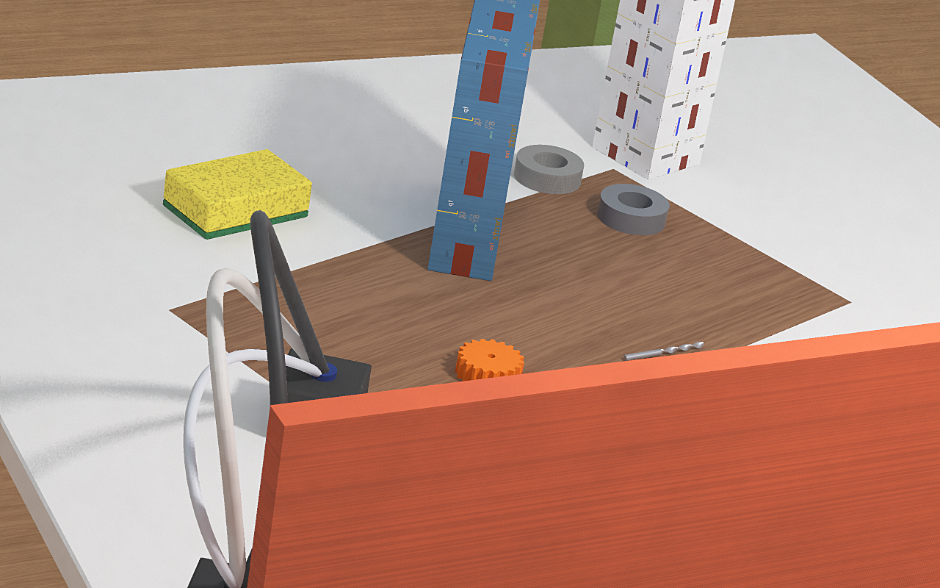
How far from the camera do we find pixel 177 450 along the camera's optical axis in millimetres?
1737

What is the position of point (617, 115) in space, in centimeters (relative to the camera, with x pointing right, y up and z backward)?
(13.8, 16.7, -225.6)

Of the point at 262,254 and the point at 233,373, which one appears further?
the point at 233,373

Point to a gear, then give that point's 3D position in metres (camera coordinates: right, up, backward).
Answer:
(487,360), at (0.014, -0.052, -1.878)

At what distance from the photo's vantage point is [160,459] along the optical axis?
5.659ft

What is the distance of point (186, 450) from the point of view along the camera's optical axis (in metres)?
1.506

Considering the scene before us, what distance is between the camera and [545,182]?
2186 millimetres

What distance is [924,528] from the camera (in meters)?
1.478

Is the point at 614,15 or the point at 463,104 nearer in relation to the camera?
the point at 463,104

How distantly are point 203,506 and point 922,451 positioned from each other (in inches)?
17.33

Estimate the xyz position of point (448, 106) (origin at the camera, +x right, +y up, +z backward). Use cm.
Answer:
(-2.1, 18.0, -232.4)

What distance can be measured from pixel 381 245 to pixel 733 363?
2.466 feet

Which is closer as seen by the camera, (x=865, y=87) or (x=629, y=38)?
(x=629, y=38)

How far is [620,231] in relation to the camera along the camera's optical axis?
2145 millimetres

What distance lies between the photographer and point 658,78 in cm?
220.6

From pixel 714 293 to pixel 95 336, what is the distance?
54.2 centimetres

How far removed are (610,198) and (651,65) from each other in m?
0.140

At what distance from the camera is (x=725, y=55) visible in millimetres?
2541

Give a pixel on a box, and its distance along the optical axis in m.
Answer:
[482, 137], 1.967 m
